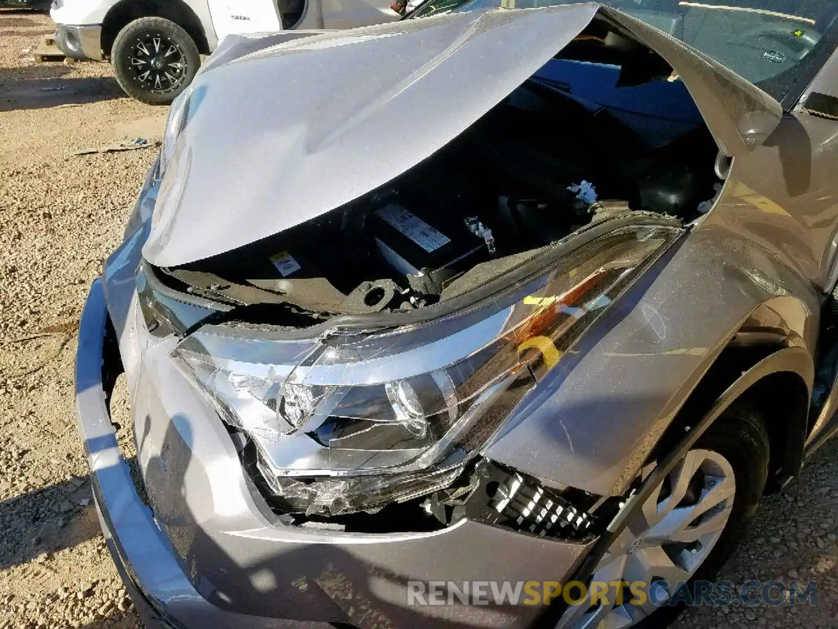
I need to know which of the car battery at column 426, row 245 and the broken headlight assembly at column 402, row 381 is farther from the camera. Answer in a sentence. Of the car battery at column 426, row 245 and the broken headlight assembly at column 402, row 381, the camera is farther from the car battery.
